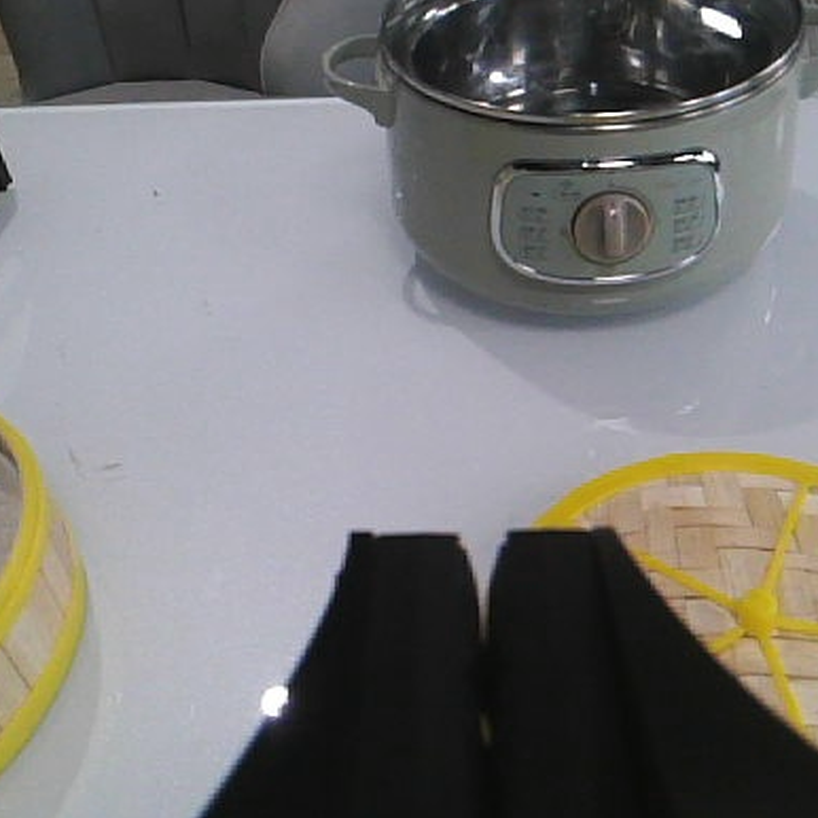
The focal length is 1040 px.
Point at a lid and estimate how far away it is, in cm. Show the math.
Position in the image: (524, 11)
Edges: (386, 13), (802, 13)
Apparent size = 802 - 386 = 416 px
True size: about 23.4 cm
Depth = focal length * true size / apparent size = 1040 * 23.4 / 416 = 58.5 cm
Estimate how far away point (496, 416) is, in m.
0.557
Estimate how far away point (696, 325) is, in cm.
60.4
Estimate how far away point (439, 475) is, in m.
0.528
